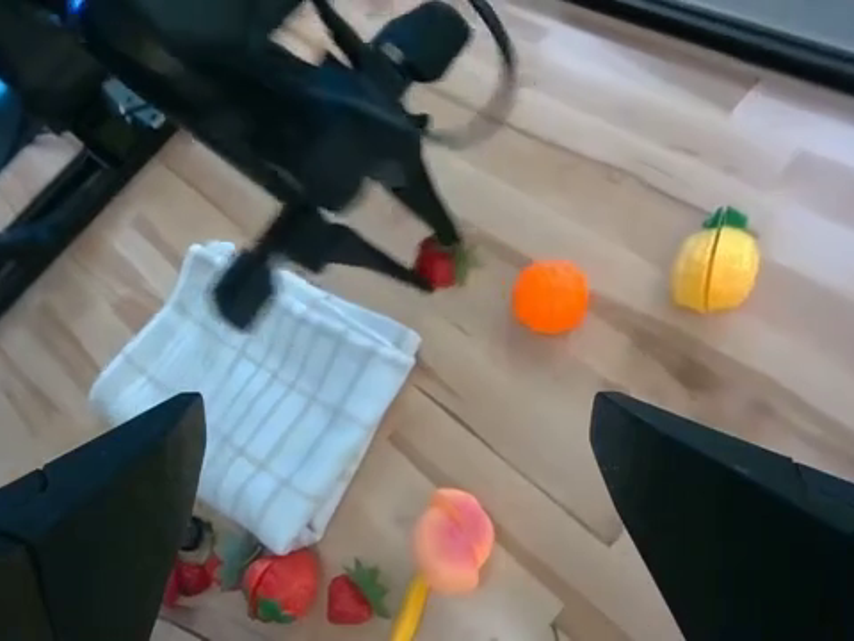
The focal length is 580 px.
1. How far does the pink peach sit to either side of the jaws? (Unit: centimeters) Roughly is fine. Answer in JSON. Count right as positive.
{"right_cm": 5}
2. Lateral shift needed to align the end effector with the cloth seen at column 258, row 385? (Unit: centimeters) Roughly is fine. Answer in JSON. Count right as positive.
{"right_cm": -9}
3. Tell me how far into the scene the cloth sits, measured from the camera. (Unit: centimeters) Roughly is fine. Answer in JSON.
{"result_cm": 45}
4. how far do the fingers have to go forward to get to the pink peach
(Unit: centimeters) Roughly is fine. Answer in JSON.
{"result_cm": 19}
